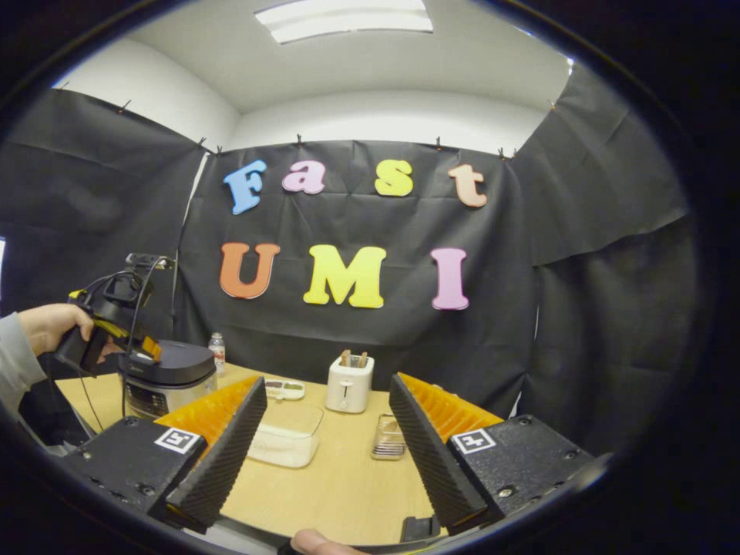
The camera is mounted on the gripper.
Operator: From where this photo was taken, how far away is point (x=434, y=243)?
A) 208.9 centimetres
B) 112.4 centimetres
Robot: B
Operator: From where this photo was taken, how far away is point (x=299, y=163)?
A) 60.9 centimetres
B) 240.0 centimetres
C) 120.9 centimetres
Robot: C
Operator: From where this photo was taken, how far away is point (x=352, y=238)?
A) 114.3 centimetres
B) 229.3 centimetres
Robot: A
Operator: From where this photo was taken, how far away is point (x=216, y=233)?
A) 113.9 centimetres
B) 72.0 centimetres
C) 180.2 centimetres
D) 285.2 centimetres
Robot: A
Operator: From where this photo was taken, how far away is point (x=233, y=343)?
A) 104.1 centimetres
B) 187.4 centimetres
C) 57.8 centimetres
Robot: A
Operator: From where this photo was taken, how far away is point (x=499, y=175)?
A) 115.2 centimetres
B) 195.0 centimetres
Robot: A
